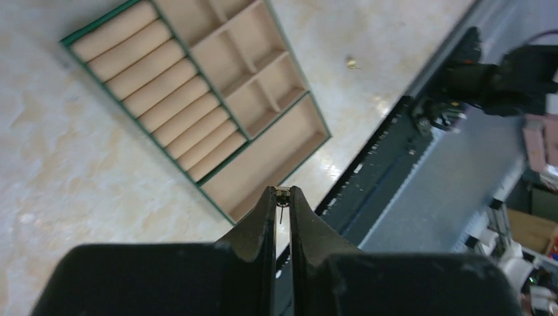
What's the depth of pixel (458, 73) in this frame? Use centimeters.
44.1 centimetres
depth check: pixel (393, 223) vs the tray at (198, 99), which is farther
pixel (393, 223)
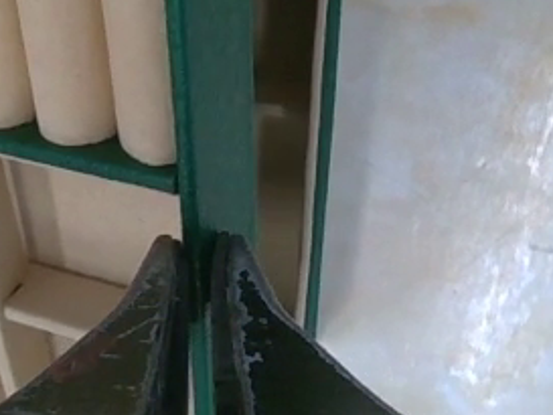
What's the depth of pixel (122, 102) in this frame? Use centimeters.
14.0 centimetres
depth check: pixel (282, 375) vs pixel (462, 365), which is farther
pixel (462, 365)
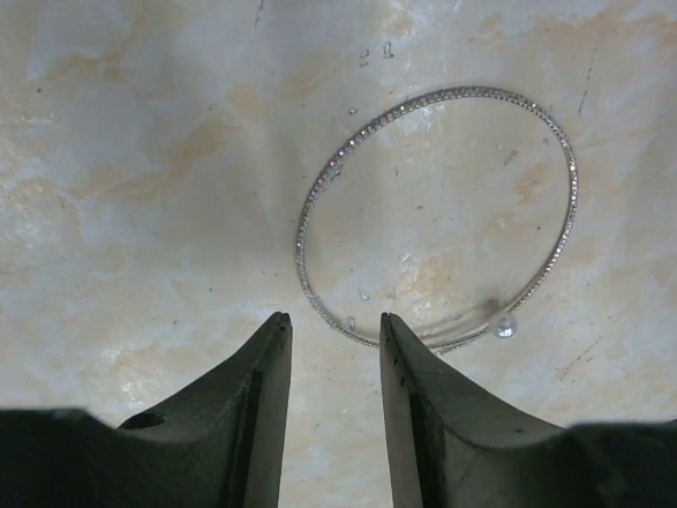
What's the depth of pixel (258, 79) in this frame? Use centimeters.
13.5 centimetres
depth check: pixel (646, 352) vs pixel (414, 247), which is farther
pixel (646, 352)
